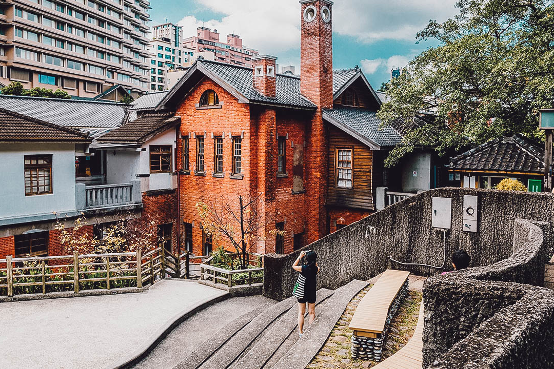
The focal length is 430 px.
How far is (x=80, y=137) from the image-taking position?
17.7 metres

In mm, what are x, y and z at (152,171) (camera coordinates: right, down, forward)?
(-6054, -636, 21097)

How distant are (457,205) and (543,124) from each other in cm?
359

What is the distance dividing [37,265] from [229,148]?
9075mm

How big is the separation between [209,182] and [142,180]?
312 cm

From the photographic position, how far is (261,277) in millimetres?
15559

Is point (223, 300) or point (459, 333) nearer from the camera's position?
point (459, 333)

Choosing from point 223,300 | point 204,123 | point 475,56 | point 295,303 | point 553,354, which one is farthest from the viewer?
point 204,123

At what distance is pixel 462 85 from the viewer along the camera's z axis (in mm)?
17257

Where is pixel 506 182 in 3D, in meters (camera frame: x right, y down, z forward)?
(7.98, -0.06, 15.17)

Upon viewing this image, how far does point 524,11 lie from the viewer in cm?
1742

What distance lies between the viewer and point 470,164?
1923cm

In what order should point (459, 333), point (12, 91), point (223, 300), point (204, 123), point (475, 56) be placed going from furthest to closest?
point (12, 91), point (204, 123), point (475, 56), point (223, 300), point (459, 333)

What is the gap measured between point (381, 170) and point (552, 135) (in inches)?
313

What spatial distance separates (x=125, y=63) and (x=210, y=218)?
207 feet

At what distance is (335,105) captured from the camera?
864 inches

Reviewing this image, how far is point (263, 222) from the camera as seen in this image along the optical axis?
19.1m

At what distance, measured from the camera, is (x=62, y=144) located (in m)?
17.5

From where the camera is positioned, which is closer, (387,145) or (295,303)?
(295,303)

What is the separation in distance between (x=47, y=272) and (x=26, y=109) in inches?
522

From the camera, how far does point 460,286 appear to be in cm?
411

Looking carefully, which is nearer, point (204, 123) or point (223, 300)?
point (223, 300)

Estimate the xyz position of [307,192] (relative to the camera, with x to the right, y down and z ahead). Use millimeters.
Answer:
(1474, 417, 21402)
